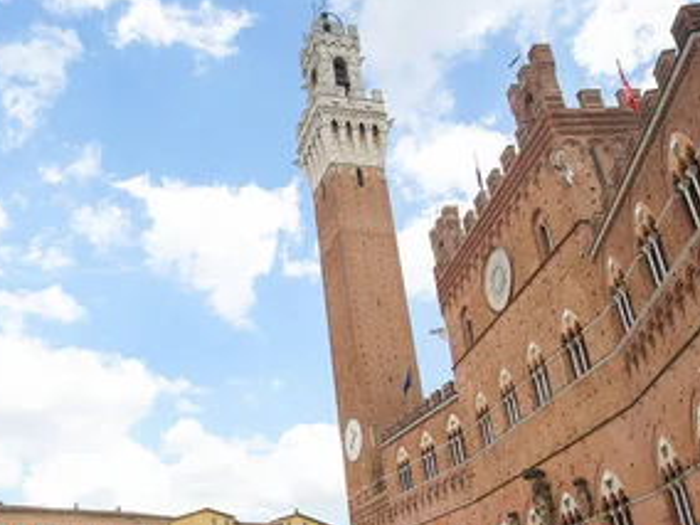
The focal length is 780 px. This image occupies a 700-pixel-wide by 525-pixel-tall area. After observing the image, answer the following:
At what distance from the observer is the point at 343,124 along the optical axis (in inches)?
2335

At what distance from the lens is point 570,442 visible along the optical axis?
2728 cm

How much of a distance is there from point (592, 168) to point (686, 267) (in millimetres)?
10018

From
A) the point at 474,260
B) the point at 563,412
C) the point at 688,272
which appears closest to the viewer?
the point at 688,272

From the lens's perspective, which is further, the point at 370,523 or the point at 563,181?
the point at 370,523

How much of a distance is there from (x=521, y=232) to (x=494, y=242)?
2.75 meters

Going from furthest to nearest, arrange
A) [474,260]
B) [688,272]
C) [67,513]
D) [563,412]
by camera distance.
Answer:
[67,513], [474,260], [563,412], [688,272]

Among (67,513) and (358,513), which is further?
(67,513)

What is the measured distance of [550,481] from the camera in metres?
28.4

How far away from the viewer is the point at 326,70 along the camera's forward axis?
64.3m

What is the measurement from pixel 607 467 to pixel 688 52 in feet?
41.0

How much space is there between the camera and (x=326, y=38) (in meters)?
66.5

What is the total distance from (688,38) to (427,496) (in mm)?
26839

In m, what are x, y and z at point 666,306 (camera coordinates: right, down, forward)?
(7.60, 1.19, 20.54)

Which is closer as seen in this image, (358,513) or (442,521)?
(442,521)

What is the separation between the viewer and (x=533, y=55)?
32139 mm

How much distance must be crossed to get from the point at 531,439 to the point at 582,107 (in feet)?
40.3

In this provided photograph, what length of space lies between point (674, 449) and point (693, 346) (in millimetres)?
3179

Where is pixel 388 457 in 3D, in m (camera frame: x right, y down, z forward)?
(2.03, 11.07, 44.01)

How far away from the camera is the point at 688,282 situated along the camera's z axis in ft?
63.2

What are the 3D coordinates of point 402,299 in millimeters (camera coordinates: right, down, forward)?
(3263, 2581, 52669)

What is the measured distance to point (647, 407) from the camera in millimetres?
22311

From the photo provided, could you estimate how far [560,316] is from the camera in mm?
28095
